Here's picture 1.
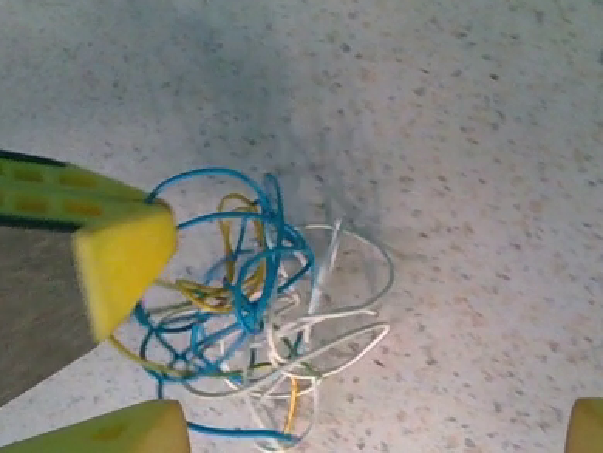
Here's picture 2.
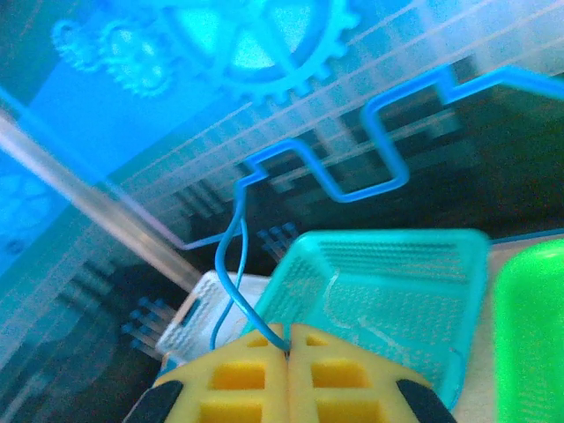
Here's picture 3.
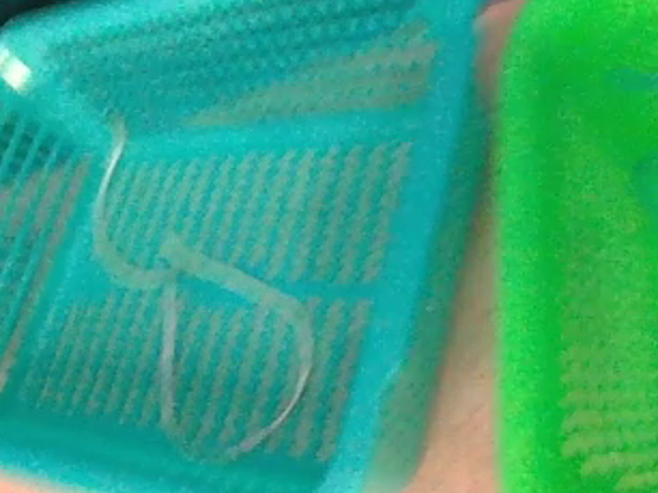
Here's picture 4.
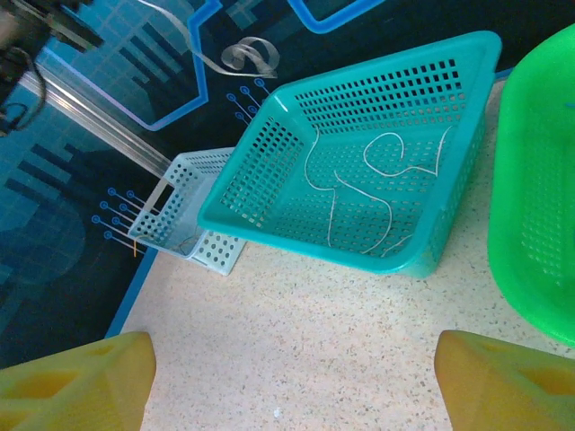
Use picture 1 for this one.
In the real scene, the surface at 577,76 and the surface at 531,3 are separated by 3 cm, point to point.
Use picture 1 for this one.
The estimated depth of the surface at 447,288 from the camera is 20 cm.
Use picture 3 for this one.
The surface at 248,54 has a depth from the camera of 46 cm.
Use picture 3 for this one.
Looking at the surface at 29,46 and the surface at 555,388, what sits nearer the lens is the surface at 555,388.
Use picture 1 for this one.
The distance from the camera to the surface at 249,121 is 26 cm.
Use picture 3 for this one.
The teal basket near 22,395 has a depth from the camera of 51 cm.
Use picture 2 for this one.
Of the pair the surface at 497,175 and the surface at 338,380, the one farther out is the surface at 497,175.
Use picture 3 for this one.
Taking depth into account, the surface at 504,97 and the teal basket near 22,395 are 35 cm apart.
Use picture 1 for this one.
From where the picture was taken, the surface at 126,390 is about 31 cm away.
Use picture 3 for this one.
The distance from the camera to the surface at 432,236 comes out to 29 cm.
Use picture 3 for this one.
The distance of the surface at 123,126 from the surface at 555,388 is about 38 cm.
